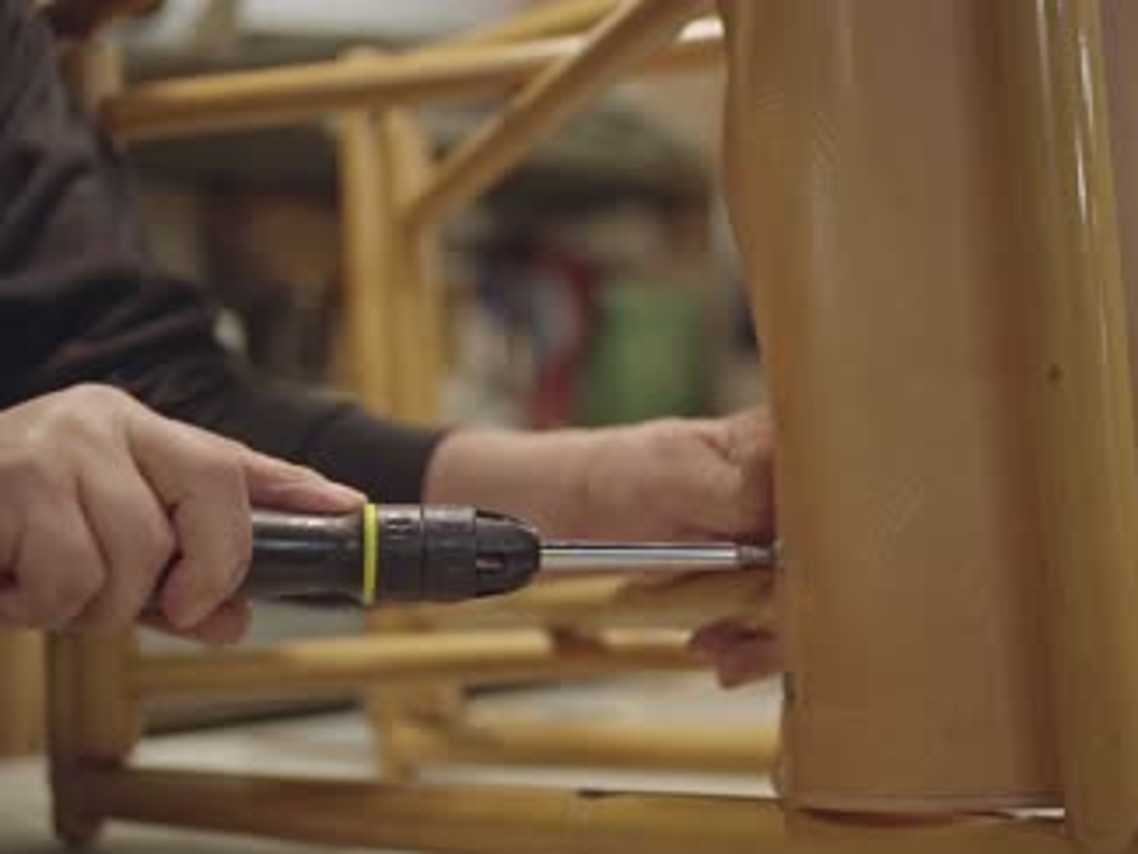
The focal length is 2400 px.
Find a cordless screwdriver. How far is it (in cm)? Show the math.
Location: (446, 554)
Edges: (257, 554), (775, 554)
Apparent span = 775 − 257 = 518 px
Physical span ≈ 20.0 cm
Depth = focal length × physical span / apparent span = 2400 × 20.0 / 518 = 92.7 cm
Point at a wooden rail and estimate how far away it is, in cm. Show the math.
Location: (362, 82)
Edges: (103, 117), (719, 40)
Apparent span = √((719 − 103)² + (117 − 40)²) = 621 px
Physical span ≈ 33.5 cm
Depth = focal length × physical span / apparent span = 2400 × 33.5 / 621 = 129.5 cm
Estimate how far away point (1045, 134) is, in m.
0.867
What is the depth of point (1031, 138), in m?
0.869
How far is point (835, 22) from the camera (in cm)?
90.5
